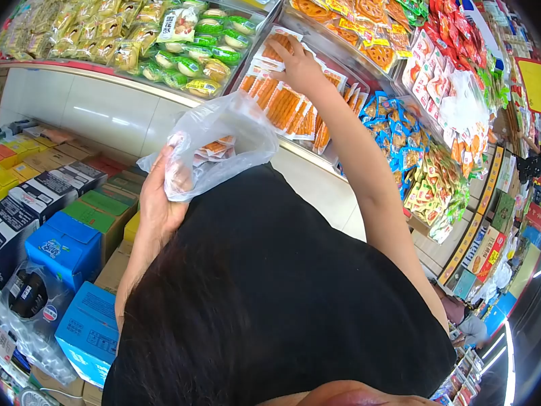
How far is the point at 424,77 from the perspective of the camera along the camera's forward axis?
344 millimetres

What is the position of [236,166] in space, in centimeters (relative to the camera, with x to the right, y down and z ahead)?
(-5.9, -6.3, 35.1)

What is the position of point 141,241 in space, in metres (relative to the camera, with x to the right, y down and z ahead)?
(-0.176, 0.052, 0.241)

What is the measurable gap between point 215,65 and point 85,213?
691mm

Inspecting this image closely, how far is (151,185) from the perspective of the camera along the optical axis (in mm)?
230

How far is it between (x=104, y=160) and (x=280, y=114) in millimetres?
1232

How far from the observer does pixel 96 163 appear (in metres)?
0.941

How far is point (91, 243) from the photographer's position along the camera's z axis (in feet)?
1.485

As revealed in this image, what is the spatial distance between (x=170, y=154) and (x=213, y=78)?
0.268m

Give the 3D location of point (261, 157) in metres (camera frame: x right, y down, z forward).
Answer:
(-0.018, -0.096, 0.430)

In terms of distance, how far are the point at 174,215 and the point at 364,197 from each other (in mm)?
287

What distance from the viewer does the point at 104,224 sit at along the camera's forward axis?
54.6 centimetres

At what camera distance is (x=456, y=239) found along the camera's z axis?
127.7 centimetres

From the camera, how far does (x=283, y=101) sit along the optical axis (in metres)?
0.408

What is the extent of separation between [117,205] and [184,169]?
0.659 meters

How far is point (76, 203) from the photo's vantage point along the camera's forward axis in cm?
55.1

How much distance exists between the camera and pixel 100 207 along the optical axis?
2.027ft
